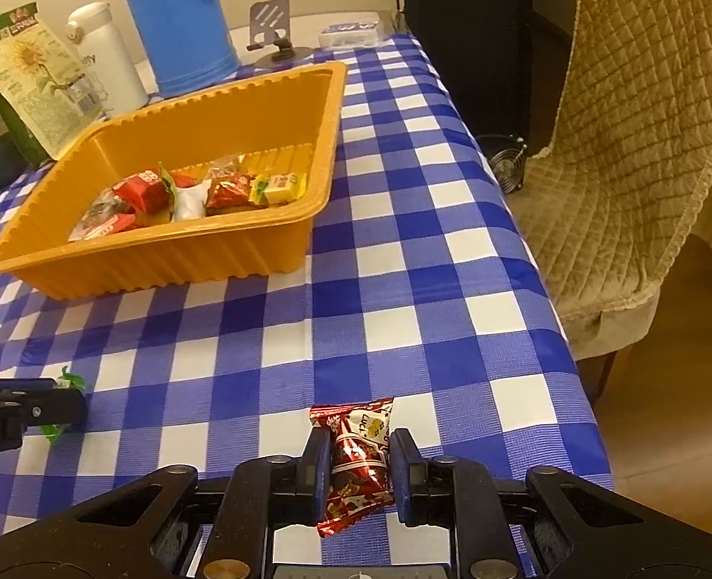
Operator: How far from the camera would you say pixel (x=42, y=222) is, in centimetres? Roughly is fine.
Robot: 32 cm
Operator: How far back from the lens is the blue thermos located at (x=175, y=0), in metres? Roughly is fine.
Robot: 0.49 m
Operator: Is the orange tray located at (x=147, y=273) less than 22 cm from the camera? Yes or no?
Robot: no
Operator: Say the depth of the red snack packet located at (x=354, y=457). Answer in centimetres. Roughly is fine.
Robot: 13 cm
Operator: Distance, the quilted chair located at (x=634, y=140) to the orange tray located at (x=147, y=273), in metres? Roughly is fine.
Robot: 0.72 m
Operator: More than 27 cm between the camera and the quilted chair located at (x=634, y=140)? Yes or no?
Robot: yes
